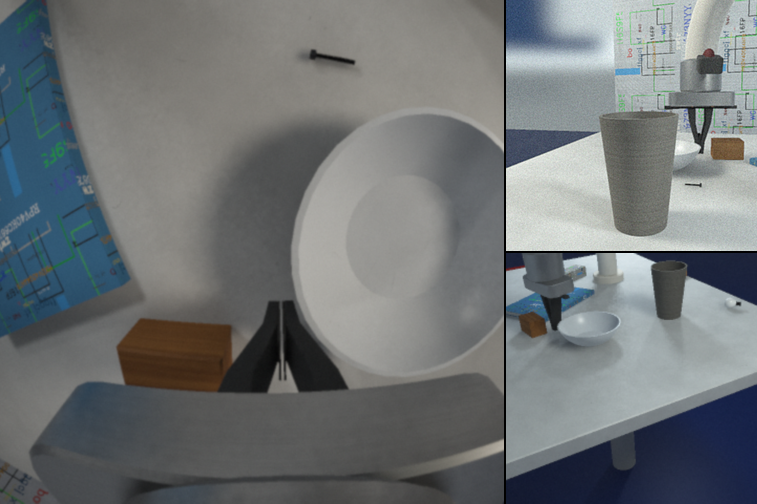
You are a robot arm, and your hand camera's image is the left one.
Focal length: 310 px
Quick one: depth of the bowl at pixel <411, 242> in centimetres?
15.1 centimeters
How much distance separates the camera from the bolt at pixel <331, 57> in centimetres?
13.1 centimeters
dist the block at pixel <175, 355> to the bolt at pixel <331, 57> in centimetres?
16.4 centimeters
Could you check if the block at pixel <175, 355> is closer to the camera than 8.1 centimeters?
No
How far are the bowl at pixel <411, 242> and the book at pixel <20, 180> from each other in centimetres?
22.9 centimeters
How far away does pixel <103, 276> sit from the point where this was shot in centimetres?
16.1 centimeters
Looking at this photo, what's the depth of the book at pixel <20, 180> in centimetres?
15.1 centimeters
